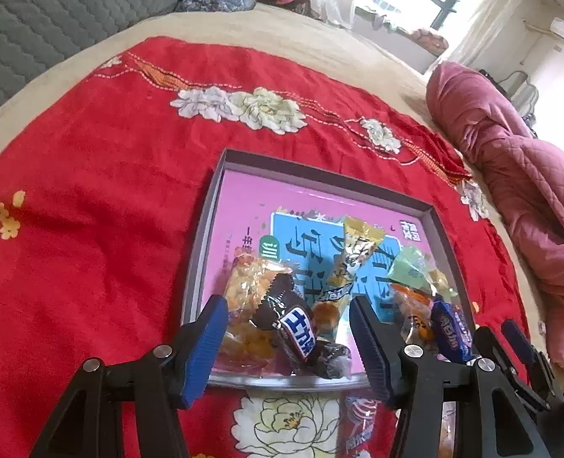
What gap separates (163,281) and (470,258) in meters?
0.434

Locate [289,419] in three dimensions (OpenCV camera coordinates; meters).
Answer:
(0.004, 0.144, 0.158)

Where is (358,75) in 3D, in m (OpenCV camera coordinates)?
(0.232, -0.479, 0.680)

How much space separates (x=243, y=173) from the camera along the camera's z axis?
28.6 cm

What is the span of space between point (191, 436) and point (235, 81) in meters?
0.487

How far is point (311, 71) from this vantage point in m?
0.520

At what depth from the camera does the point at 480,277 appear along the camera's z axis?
328 mm

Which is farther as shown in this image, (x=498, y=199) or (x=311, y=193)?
(x=498, y=199)

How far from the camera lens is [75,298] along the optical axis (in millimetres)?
153

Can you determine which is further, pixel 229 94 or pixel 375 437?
pixel 229 94

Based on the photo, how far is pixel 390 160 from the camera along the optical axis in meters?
0.409

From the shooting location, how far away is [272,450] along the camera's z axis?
14.0cm

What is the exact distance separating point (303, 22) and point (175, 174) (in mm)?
1288

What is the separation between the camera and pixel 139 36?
0.451m

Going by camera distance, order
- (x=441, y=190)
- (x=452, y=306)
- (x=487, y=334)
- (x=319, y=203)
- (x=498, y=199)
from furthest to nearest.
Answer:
(x=498, y=199) → (x=441, y=190) → (x=319, y=203) → (x=452, y=306) → (x=487, y=334)

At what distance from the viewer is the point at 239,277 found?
0.185m

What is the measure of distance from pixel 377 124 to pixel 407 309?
38.9 centimetres

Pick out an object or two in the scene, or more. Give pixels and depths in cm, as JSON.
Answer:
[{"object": "orange snack bag", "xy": [246, 294], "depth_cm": 17.8}, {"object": "yellow panda packet", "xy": [355, 256], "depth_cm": 20.6}, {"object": "grey-rimmed tray", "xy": [326, 174], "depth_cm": 29.6}, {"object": "brown chocolate bar", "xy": [296, 331], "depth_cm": 14.4}, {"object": "green packet", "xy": [410, 269], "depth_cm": 26.2}]
